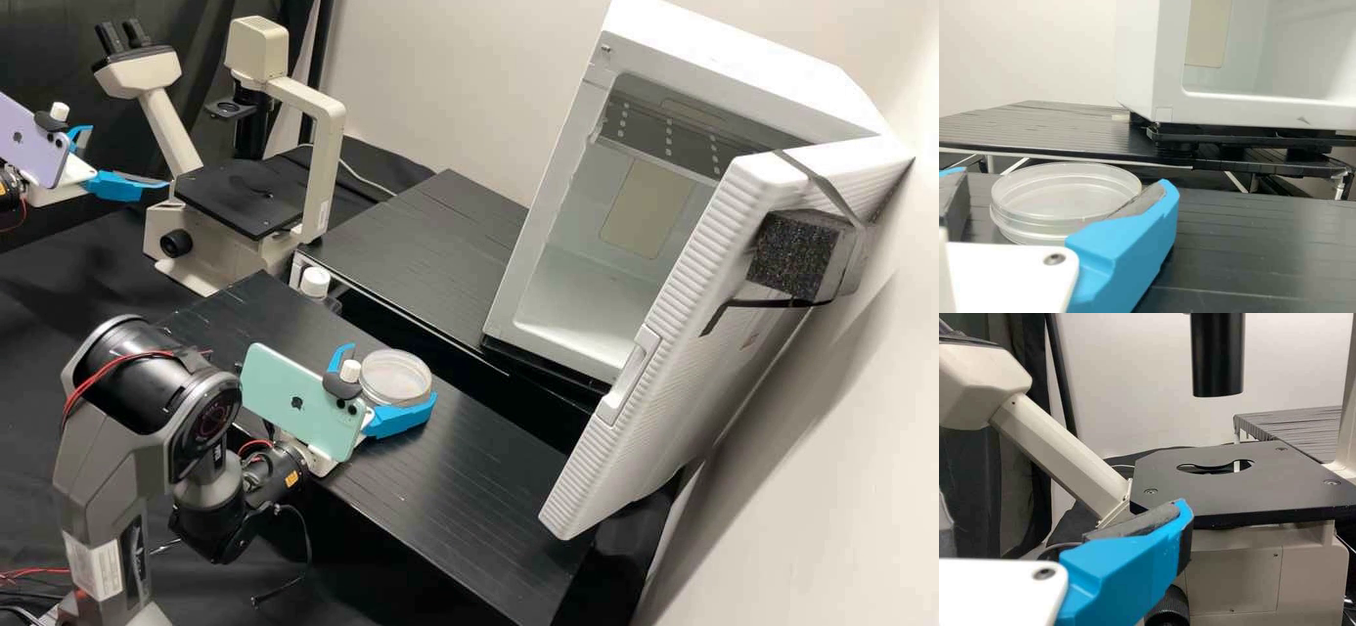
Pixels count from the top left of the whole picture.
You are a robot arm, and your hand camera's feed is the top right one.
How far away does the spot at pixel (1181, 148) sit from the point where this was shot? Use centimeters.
33.3

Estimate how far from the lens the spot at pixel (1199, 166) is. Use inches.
12.8

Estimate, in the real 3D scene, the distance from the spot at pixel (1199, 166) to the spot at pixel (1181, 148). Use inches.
1.1

